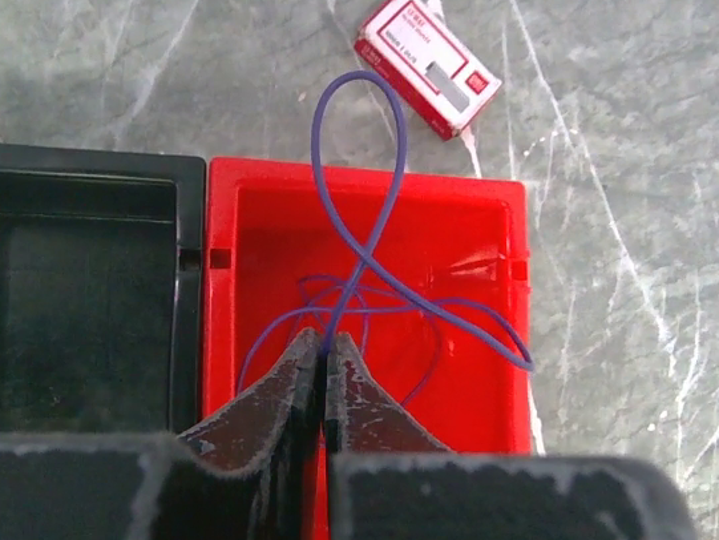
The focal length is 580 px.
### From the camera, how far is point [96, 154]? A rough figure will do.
Depth: 18 cm.

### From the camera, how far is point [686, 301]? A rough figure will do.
Depth: 33 cm.

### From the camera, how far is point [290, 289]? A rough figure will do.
Depth: 27 cm.

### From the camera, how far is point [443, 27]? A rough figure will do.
Depth: 29 cm.

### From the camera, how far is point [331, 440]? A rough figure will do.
Depth: 8 cm.

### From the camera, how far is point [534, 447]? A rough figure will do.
Depth: 30 cm.

